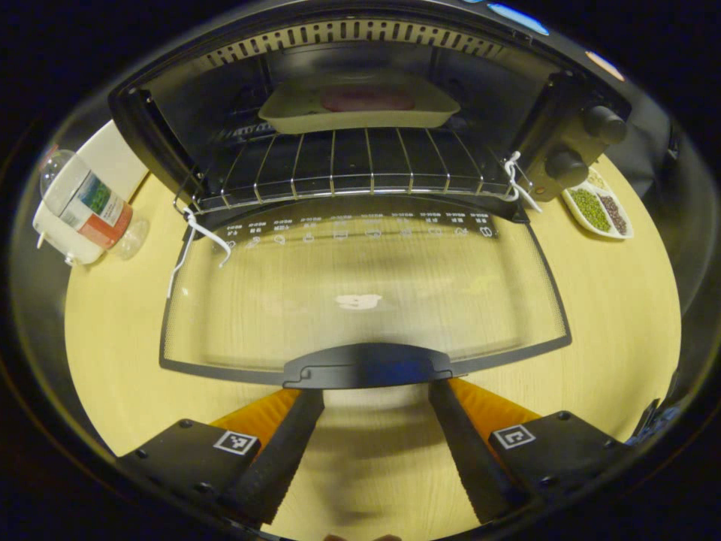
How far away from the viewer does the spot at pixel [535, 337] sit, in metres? 0.15 metres.
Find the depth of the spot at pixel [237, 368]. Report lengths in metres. 0.14 metres.
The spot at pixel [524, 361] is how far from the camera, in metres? 0.14 metres.
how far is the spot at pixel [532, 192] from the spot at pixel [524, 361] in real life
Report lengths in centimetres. 16 centimetres.
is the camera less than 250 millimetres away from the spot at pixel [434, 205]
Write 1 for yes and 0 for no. 1
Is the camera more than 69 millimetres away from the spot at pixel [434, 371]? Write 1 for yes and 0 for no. 1
